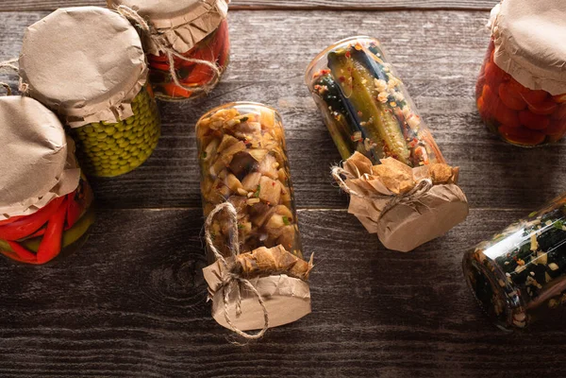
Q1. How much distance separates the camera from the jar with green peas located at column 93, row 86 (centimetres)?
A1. Estimated at 66.9 cm.

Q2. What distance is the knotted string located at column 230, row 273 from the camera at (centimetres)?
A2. Estimated at 67.6 cm.

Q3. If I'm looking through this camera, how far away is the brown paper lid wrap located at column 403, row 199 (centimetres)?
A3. That's 69.7 cm.

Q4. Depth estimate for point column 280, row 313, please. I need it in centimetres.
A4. Roughly 70.3 cm.

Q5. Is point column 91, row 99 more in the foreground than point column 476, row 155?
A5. Yes

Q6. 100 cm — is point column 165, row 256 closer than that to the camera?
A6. Yes

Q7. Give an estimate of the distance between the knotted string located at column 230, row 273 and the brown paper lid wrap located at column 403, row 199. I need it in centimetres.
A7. About 13.2 cm.

